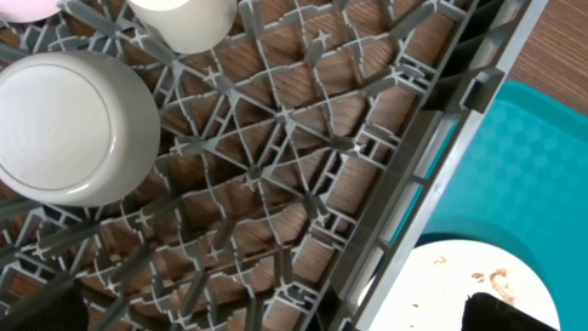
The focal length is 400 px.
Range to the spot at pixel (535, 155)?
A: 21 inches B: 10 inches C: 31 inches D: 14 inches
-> D
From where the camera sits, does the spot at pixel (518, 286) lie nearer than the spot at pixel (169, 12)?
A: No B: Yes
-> A
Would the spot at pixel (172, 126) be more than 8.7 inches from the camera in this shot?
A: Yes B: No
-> A
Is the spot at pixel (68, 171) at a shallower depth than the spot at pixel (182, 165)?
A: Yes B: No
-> A
